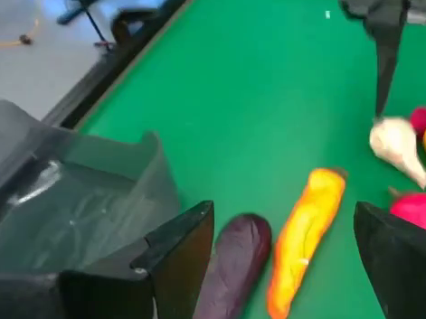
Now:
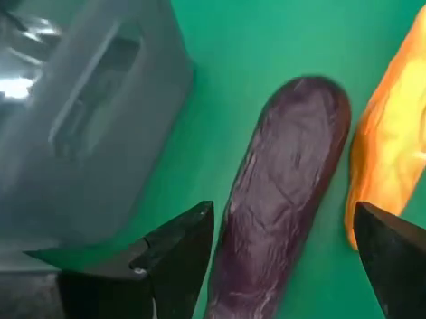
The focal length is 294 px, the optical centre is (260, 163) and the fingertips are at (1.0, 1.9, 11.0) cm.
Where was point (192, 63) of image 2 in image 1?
[180, 194]
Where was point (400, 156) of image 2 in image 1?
[291, 262]
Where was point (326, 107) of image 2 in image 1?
[252, 233]
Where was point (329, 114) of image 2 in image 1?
[253, 237]
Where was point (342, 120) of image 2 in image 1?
[263, 241]
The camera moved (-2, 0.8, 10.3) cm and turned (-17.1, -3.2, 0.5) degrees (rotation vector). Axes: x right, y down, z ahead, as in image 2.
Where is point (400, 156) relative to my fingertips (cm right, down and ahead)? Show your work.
Match in image 1: (291, 262)
Lens distortion: small
With the camera's turn undone = (291, 262) rotated by (17.1, 3.2, -0.5) degrees = (306, 171)
Shift in x = 306 − 400 = -94 px
Pixels from centre = 306 − 260 = 46 px
Depth = (focal length × move right − pixels from centre × move ahead) ÷ shift = (294 × (-2) − 46 × 10.3) ÷ (-94) = (-588 − 473.8) ÷ (-94) = -1061.8 ÷ (-94) = 11.3 cm
Right of the camera = (x − centre x) × depth ÷ focal length = (400 − 260) × 11.3 ÷ 294 = 5.4 cm
Down from the camera = (y − centre y) × depth ÷ focal length = (156 − 163) × 11.3 ÷ 294 = -0.3 cm
Offset = (right, down, depth) − fingertips = (5.4, -0.3, 11.3) − (1.0, 1.9, 11.0) = (4.4, -2.2, 0.3) cm
Is that point where the fingertips would close? no
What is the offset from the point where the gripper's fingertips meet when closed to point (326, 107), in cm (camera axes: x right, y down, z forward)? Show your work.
Match in image 1: (252, 233)
Lens distortion: small
With the camera's turn undone = (252, 233) rotated by (17.1, 3.2, -0.5) degrees = (269, 144)
Shift in x = 269 − 326 = -57 px
Pixels from centre = 269 − 260 = 9 px
Depth = (focal length × move right − pixels from centre × move ahead) ÷ shift = (294 × (-2) − 9 × 10.3) ÷ (-57) = (-588 − 92.7) ÷ (-57) = -680.7 ÷ (-57) = 11.9 cm
Right of the camera = (x − centre x) × depth ÷ focal length = (326 − 260) × 11.9 ÷ 294 = 2.7 cm
Down from the camera = (y − centre y) × depth ÷ focal length = (107 − 163) × 11.9 ÷ 294 = -2.3 cm
Offset = (right, down, depth) − fingertips = (2.7, -2.3, 11.9) − (1.0, 1.9, 11.0) = (1.7, -4.2, 0.9) cm
Is that point where the fingertips would close? no
